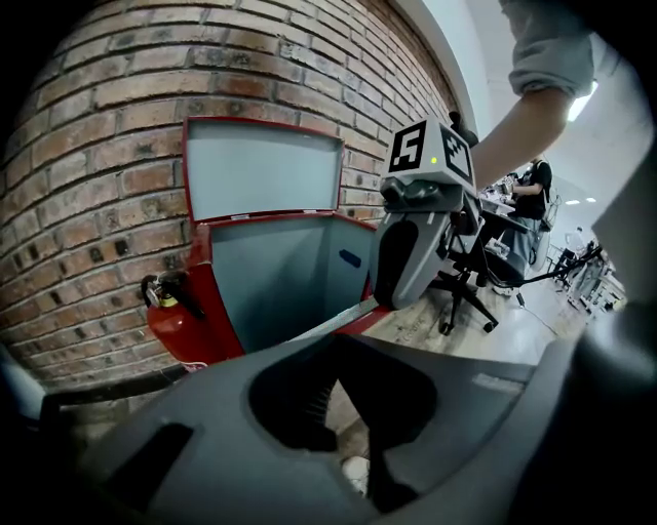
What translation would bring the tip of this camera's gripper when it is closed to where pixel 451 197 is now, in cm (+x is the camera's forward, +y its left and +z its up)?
(0.6, -10.0, 11.1)

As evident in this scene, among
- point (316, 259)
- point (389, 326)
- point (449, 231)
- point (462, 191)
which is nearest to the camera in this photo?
point (462, 191)

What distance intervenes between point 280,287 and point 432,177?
1.398ft

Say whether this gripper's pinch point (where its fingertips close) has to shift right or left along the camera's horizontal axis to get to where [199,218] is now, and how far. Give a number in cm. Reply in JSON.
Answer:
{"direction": "left", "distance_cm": 26.2}

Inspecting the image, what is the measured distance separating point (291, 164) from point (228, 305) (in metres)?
0.379

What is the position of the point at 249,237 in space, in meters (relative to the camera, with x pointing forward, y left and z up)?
(0.318, 0.182, 0.051)

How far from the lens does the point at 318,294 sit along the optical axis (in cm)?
55.7

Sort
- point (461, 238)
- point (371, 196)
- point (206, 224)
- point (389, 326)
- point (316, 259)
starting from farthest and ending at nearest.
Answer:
point (389, 326) > point (371, 196) > point (316, 259) > point (206, 224) > point (461, 238)

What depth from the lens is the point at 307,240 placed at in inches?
16.62

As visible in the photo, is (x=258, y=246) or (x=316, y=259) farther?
(x=316, y=259)

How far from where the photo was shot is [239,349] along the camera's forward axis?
201 mm

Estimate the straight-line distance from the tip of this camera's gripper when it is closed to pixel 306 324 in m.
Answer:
0.535

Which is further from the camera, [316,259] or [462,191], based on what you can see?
[316,259]

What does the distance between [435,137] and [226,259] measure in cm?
39.6

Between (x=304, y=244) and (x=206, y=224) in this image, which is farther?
(x=304, y=244)

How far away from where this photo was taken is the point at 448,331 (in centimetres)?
66.8

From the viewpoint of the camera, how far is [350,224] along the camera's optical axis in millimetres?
379

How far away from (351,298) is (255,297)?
0.918 feet

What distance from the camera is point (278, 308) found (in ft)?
1.513

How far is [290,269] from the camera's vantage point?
0.427m

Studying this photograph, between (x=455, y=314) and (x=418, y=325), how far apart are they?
0.228m

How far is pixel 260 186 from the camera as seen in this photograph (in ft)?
0.975

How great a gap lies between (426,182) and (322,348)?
16.9cm

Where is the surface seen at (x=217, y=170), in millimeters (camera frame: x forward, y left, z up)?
(236, 224, 175)

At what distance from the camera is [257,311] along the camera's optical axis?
1.349 ft

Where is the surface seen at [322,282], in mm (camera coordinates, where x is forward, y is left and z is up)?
(542, 34, -79)

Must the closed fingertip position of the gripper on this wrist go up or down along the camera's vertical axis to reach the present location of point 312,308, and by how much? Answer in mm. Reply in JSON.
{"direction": "down", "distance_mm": 129}
